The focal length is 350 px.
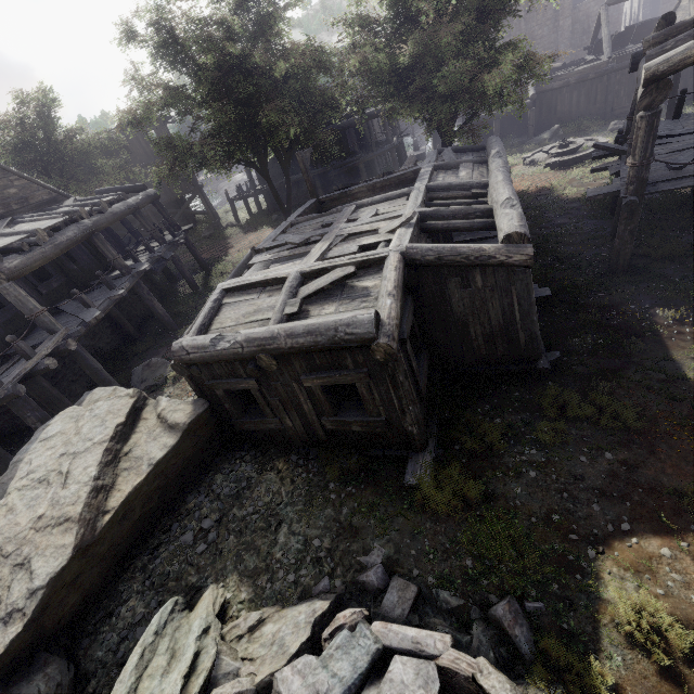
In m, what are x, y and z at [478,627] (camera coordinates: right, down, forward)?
(1.70, 3.62, 4.48)

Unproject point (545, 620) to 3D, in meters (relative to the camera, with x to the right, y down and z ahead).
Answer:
(2.52, 3.47, 4.40)

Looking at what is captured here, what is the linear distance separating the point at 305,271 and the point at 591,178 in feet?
53.9

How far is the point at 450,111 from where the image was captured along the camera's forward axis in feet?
46.5

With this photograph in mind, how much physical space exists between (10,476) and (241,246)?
1961 centimetres

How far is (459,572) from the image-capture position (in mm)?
5086

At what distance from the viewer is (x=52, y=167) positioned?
24.5 metres

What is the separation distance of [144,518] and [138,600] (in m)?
1.38

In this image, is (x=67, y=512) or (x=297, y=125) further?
(x=297, y=125)

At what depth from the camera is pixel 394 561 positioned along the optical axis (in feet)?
17.8

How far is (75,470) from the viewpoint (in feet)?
20.9

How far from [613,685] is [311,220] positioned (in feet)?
38.4

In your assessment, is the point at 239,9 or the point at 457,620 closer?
the point at 457,620

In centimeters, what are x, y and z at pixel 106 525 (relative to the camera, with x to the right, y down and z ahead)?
(-400, 297, 579)

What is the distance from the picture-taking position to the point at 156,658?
4.81 metres

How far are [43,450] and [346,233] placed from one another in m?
8.25

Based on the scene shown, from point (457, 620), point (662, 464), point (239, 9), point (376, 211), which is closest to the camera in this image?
point (457, 620)

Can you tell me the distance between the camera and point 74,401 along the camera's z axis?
477 inches

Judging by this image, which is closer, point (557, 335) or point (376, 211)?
point (557, 335)

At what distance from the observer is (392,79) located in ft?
47.6

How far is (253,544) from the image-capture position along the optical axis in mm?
6305

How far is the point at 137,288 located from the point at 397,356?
507 inches

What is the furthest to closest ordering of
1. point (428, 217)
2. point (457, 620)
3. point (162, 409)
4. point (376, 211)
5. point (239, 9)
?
1. point (239, 9)
2. point (376, 211)
3. point (428, 217)
4. point (162, 409)
5. point (457, 620)
